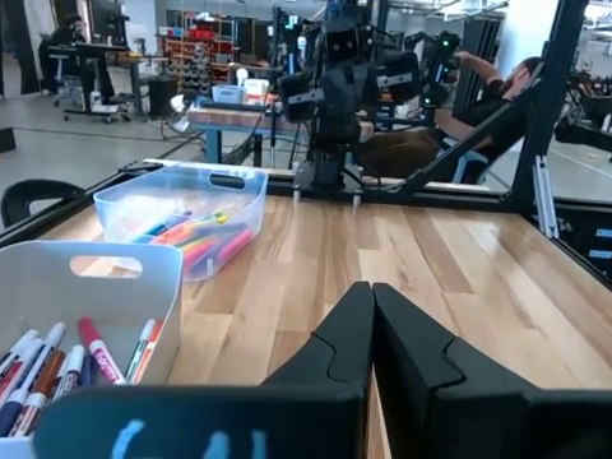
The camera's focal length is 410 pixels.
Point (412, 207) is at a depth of 0.74 m.
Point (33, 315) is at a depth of 0.36 m.
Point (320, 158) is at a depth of 0.74 m.
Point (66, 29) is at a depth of 4.07 m.
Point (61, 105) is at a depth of 4.34 m.
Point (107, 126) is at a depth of 4.14 m.
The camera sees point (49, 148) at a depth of 3.70 m.
